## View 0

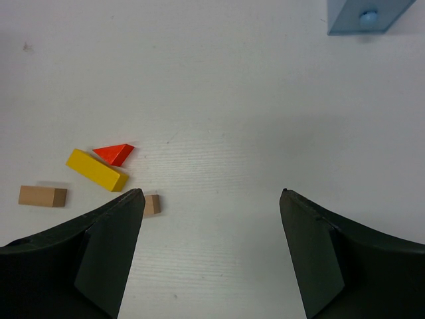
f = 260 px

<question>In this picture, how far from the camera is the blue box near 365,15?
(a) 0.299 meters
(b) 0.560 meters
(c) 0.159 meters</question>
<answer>(a) 0.299 meters</answer>
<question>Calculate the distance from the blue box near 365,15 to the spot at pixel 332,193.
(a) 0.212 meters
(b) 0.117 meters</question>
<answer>(a) 0.212 meters</answer>
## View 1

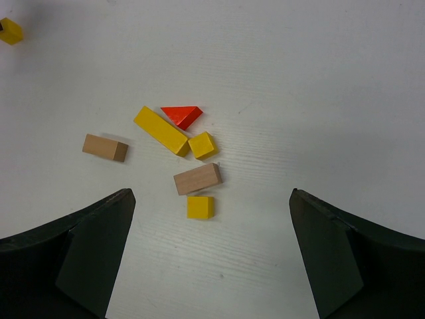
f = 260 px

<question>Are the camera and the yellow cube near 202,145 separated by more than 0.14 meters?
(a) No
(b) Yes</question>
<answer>(b) Yes</answer>
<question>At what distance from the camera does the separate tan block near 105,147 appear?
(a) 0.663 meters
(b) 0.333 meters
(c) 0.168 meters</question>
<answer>(b) 0.333 meters</answer>
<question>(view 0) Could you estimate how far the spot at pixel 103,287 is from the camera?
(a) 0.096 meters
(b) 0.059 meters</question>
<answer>(a) 0.096 meters</answer>
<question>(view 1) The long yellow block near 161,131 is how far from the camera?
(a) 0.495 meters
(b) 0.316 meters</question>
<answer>(b) 0.316 meters</answer>
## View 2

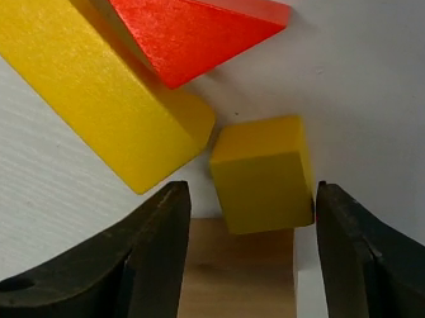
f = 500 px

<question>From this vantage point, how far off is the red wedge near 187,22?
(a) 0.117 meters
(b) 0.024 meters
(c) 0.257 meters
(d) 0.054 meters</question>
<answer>(a) 0.117 meters</answer>
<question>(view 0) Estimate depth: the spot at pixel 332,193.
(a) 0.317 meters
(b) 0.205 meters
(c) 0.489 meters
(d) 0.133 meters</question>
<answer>(a) 0.317 meters</answer>
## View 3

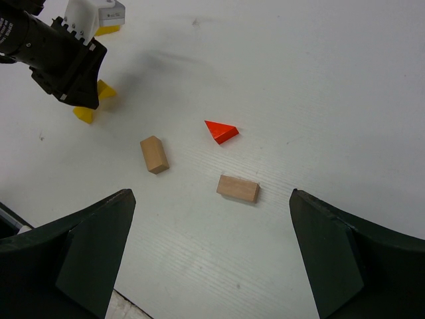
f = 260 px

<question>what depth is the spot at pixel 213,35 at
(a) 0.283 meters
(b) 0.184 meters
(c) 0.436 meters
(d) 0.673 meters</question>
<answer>(c) 0.436 meters</answer>
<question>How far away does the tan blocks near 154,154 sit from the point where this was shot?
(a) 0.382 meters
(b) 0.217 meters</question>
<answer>(a) 0.382 meters</answer>
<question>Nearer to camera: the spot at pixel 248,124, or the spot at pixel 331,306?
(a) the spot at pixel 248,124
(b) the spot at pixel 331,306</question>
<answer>(b) the spot at pixel 331,306</answer>
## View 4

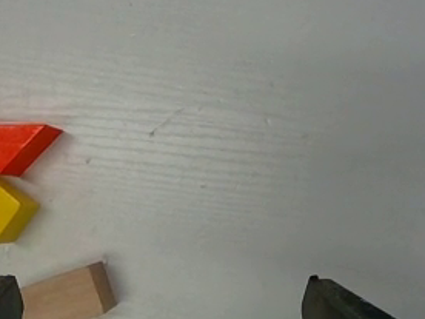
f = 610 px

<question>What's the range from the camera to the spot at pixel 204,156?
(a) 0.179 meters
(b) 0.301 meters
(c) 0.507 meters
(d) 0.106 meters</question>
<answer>(b) 0.301 meters</answer>
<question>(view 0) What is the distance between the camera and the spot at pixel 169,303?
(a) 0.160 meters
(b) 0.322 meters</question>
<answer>(b) 0.322 meters</answer>
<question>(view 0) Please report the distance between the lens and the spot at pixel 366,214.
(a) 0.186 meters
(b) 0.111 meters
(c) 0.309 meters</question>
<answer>(c) 0.309 meters</answer>
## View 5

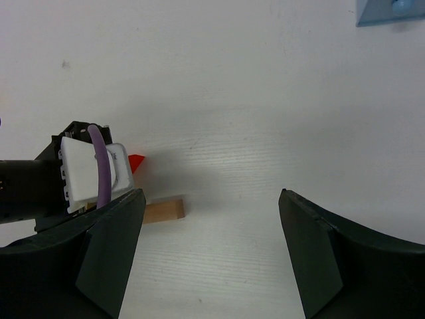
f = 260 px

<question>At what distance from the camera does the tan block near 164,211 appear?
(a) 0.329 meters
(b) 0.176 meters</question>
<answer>(a) 0.329 meters</answer>
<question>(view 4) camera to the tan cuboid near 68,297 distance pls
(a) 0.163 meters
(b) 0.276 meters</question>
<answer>(b) 0.276 meters</answer>
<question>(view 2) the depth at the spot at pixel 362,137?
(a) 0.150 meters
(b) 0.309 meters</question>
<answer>(a) 0.150 meters</answer>
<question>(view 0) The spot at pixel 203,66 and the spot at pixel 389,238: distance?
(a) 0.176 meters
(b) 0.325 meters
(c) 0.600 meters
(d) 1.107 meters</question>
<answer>(b) 0.325 meters</answer>
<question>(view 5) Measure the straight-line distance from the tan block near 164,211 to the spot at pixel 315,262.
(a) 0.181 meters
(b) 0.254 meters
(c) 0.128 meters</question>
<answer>(b) 0.254 meters</answer>
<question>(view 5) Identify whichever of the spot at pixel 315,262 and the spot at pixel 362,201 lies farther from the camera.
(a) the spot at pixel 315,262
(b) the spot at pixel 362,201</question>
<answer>(b) the spot at pixel 362,201</answer>
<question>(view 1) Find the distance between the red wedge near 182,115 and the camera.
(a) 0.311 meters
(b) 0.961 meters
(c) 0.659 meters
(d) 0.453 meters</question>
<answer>(a) 0.311 meters</answer>
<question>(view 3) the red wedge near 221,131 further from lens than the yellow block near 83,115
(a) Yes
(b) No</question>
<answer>(b) No</answer>
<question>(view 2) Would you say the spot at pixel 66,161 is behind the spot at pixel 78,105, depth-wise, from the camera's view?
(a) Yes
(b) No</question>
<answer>(a) Yes</answer>
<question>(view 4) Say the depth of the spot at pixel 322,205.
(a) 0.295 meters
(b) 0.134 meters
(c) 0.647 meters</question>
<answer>(a) 0.295 meters</answer>
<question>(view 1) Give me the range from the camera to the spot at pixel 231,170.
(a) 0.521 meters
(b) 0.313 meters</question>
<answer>(b) 0.313 meters</answer>
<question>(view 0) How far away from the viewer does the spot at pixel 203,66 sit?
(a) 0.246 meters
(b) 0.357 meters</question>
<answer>(b) 0.357 meters</answer>
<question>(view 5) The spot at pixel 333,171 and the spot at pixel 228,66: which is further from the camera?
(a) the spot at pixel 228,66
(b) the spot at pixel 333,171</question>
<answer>(a) the spot at pixel 228,66</answer>
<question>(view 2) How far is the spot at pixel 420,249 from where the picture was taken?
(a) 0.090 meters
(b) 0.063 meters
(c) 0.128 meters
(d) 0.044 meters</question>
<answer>(a) 0.090 meters</answer>
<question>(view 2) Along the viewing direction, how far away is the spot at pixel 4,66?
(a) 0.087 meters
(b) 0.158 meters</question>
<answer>(b) 0.158 meters</answer>
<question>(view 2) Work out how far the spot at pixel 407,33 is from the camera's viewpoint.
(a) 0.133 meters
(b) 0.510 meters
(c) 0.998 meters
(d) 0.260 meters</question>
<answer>(a) 0.133 meters</answer>
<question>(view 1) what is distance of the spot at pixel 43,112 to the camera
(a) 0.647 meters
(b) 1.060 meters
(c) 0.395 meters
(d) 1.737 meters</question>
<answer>(c) 0.395 meters</answer>
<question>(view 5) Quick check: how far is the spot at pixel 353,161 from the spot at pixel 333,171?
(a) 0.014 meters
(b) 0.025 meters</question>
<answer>(b) 0.025 meters</answer>
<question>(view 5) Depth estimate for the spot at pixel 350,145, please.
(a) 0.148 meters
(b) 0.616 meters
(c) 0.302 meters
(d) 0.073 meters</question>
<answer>(c) 0.302 meters</answer>
